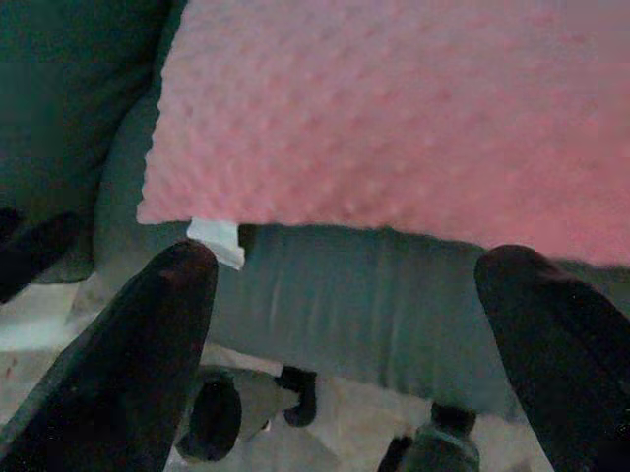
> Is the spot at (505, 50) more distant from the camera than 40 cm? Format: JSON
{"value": false}
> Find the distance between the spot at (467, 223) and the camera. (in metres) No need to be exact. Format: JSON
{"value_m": 0.19}
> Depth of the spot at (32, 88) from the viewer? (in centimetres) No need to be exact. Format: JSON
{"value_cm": 32}
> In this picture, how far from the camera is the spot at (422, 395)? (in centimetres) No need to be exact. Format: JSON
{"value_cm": 26}
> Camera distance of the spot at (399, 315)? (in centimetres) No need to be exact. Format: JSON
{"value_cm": 25}
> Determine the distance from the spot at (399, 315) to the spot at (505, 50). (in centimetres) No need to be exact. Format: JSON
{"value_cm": 16}
